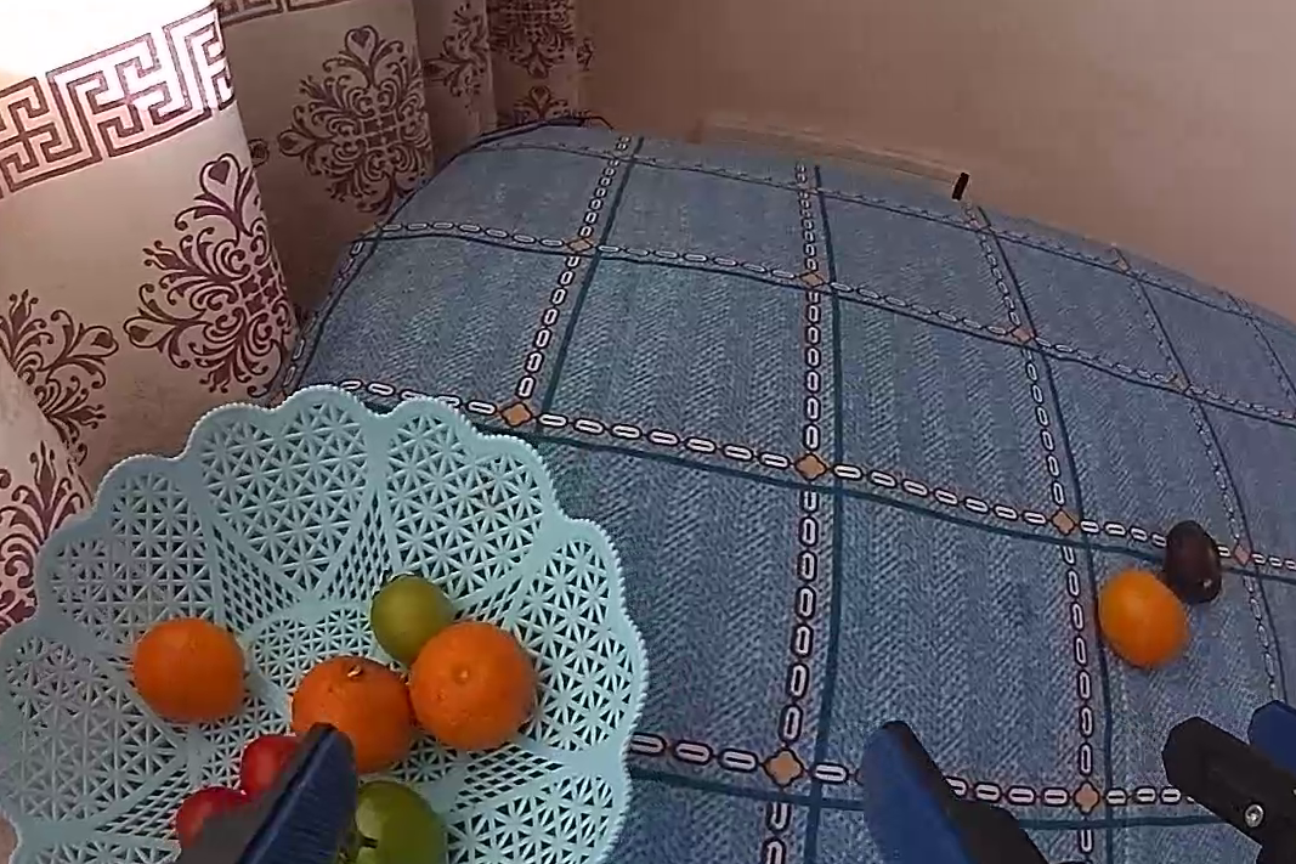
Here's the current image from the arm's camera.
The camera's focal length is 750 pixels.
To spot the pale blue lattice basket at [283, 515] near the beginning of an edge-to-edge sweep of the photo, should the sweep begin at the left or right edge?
left

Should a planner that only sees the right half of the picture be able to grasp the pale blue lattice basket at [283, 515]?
no

